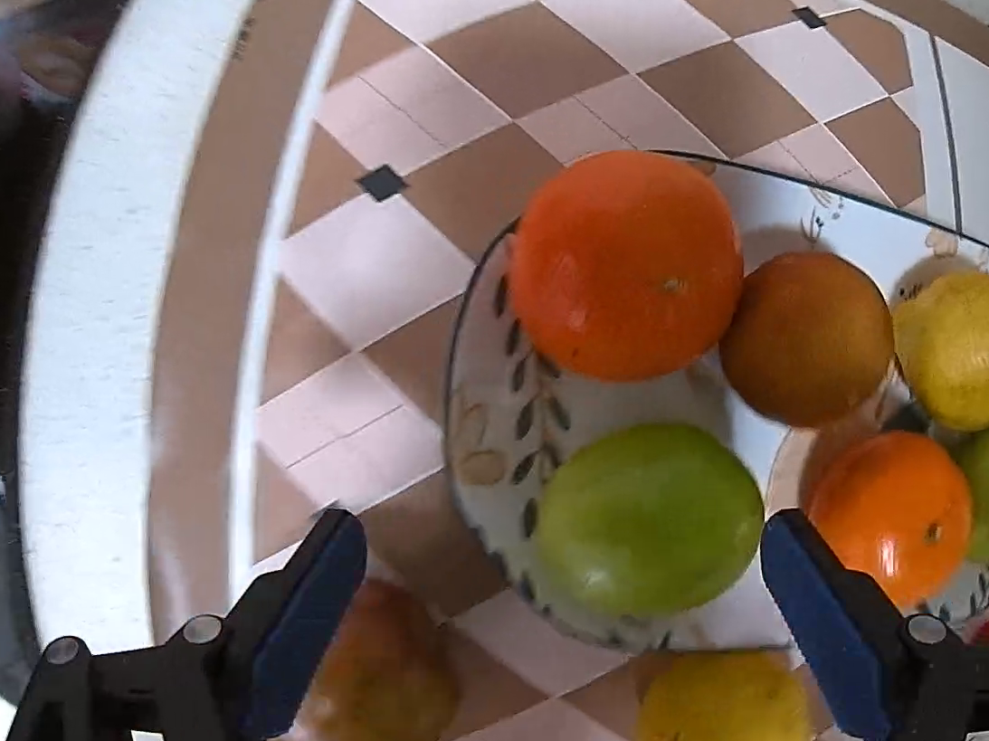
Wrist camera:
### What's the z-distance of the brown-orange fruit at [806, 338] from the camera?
13.8 centimeters.

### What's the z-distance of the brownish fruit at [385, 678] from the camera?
12.5 centimeters.

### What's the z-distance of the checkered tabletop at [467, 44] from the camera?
18.9 centimeters.

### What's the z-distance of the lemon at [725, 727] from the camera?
13.5 centimeters.

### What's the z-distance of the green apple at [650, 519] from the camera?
13.0 centimeters.

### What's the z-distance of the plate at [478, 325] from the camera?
15.9 centimeters.

